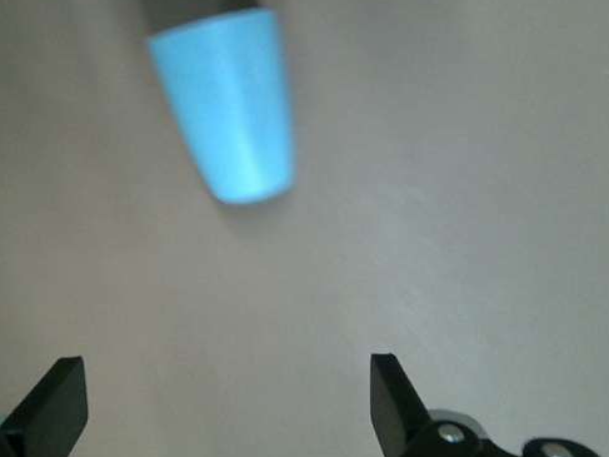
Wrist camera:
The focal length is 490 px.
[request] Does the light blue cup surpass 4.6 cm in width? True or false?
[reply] true
